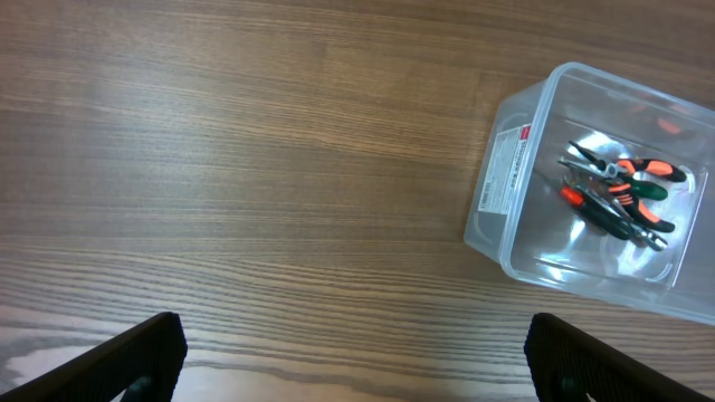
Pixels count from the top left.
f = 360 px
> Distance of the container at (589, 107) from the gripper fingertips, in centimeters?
39.7
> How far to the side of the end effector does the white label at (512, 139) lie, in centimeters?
13.9 to the right
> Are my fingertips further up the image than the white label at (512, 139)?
no
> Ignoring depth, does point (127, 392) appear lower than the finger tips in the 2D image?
yes
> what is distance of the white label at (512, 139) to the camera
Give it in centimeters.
32.6
